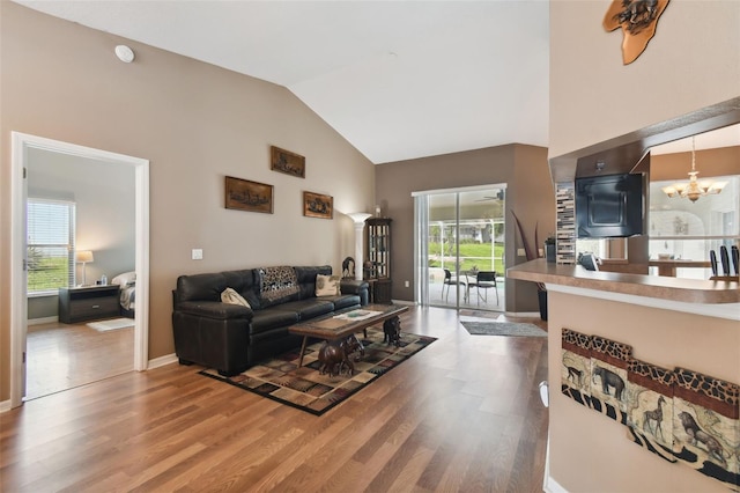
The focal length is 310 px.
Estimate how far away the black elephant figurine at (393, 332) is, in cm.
397.5
